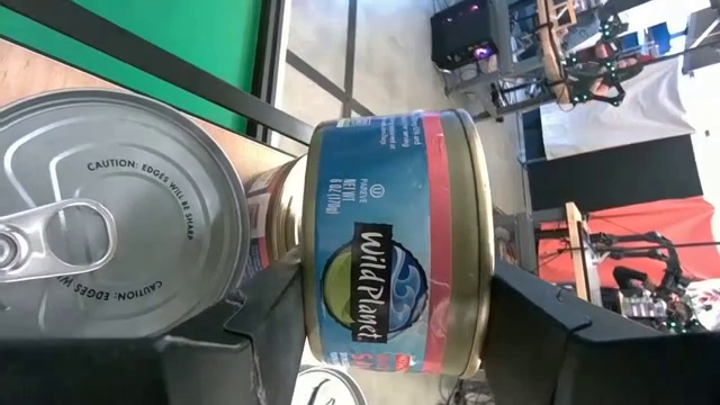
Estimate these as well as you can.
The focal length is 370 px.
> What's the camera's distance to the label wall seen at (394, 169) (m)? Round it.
0.1
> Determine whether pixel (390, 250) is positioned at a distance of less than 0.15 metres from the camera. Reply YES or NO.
YES
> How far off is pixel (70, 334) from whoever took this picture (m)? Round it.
0.1
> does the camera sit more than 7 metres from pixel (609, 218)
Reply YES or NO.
NO
